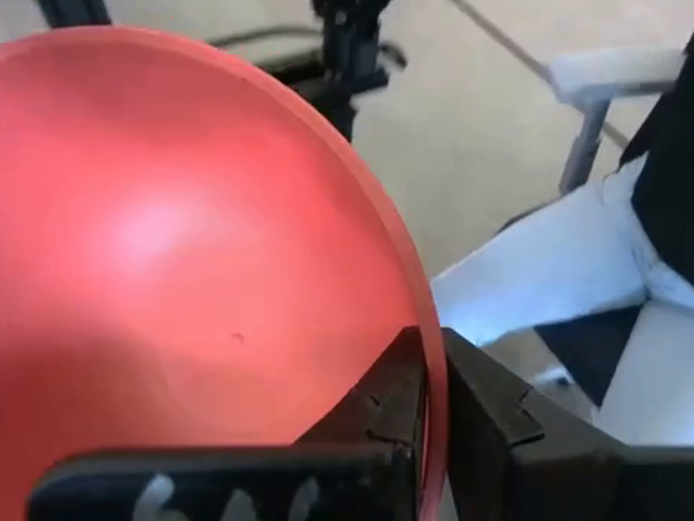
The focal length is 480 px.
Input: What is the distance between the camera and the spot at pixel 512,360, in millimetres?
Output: Looks like 1209 millimetres.
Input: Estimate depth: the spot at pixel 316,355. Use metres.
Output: I'd say 0.145 metres.
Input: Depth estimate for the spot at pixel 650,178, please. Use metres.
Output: Roughly 0.666 metres.
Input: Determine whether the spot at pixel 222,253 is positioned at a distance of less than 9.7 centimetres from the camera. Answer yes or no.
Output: no
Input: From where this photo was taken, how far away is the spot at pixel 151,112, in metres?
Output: Close to 0.124 metres.
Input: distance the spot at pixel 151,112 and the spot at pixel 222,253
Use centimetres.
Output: Around 4.6 centimetres, point to point.
